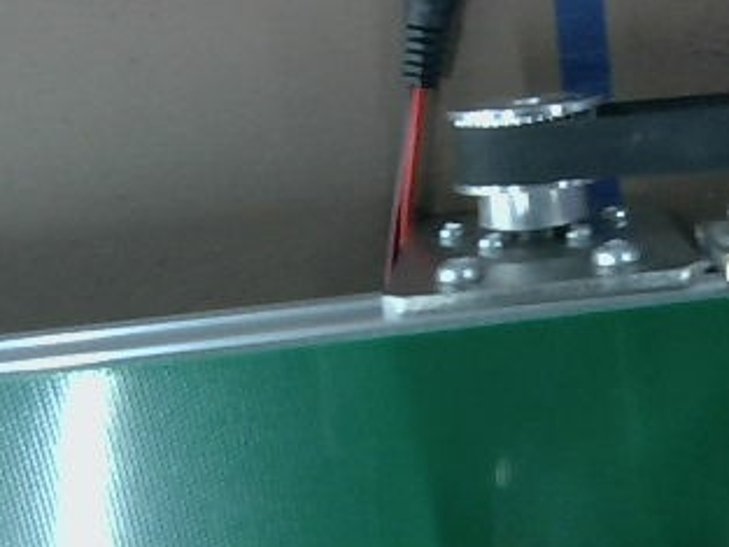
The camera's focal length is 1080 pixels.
How far is the spot at (266, 545) from where the picture was taken?
(A) 34 centimeters
(B) 67 centimeters
(C) 17 centimeters
(D) 131 centimeters
Answer: (C) 17 centimeters
Using depth, how far is the spot at (301, 147) from the spot at (334, 285)?
(A) 6 centimeters
(B) 3 centimeters
(C) 12 centimeters
(D) 1 centimeter
Answer: (B) 3 centimeters
How far does the spot at (29, 147) lie from the point of view of this shot?
(A) 16 centimeters
(B) 7 centimeters
(C) 23 centimeters
(D) 10 centimeters
Answer: (C) 23 centimeters
From where this photo was taken, how far away is the spot at (301, 147)?
(A) 13 centimeters
(B) 23 centimeters
Answer: (B) 23 centimeters
Report the depth value at the spot at (91, 136).
(A) 23 centimeters
(B) 38 centimeters
Answer: (A) 23 centimeters
